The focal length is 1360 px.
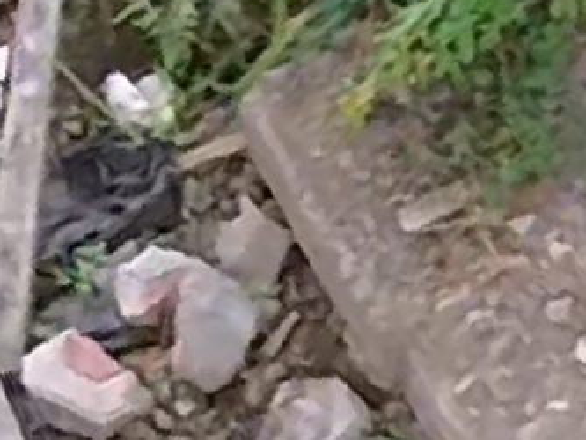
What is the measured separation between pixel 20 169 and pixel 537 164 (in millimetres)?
703

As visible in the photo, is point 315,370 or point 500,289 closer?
point 500,289

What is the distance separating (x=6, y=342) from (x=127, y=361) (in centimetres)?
17.9

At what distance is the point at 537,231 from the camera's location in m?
1.647

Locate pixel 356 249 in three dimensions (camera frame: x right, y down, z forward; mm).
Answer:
(77, 35, 1694)

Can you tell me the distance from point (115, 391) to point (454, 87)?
0.598 meters

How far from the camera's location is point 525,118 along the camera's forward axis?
1712 millimetres

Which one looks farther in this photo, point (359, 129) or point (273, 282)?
point (273, 282)

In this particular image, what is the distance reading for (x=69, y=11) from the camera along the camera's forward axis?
215.1cm

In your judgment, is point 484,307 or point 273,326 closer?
point 484,307

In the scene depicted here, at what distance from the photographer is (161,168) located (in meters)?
1.994

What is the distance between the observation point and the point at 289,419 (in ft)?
5.788

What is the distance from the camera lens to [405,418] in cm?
177.4

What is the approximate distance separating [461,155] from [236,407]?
458 millimetres

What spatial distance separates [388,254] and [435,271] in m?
0.064

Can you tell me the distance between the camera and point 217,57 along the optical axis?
2.002 metres

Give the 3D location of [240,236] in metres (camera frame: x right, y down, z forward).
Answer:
(-0.076, 0.024, 1.958)

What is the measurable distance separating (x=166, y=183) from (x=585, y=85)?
0.602m

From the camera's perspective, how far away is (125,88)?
82.10 inches

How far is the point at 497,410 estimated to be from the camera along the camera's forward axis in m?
1.596

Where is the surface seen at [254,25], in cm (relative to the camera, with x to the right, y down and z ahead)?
(-5.6, -28.3, 197.8)
